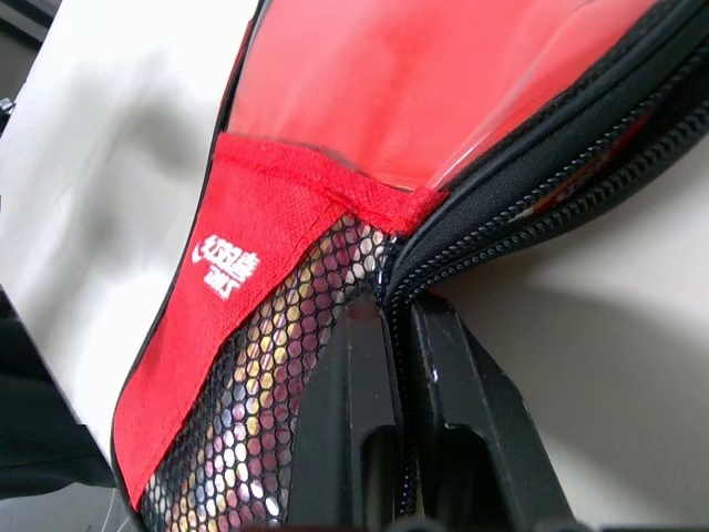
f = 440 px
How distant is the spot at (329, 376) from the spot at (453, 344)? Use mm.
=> 21 millimeters
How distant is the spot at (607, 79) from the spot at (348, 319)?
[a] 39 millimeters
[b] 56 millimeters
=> [b] 56 millimeters
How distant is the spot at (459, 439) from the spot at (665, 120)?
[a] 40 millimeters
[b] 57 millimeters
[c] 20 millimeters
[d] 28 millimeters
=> [b] 57 millimeters
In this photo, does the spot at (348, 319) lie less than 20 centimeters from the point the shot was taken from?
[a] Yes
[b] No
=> [a] Yes
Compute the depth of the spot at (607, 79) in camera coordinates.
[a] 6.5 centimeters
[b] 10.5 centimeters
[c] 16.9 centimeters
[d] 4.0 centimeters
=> [a] 6.5 centimeters
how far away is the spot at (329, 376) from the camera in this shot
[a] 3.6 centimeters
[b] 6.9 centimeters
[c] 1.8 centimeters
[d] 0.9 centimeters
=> [b] 6.9 centimeters
